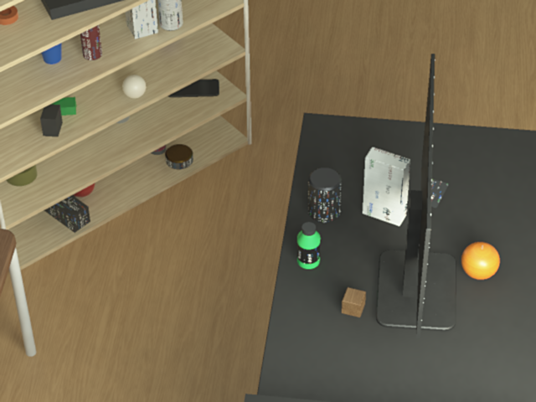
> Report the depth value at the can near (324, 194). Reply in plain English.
It's about 3.27 m away.
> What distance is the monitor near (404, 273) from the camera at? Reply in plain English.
The monitor near (404, 273) sits about 3.11 m away.
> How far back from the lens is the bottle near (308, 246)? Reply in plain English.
3.18 m or so.
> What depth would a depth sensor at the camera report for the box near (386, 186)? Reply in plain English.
I'd say 3.26 m.
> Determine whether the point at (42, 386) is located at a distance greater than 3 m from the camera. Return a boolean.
True
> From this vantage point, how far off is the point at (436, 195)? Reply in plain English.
I'd say 3.39 m.
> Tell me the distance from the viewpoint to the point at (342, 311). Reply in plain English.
The point at (342, 311) sits about 3.14 m away.
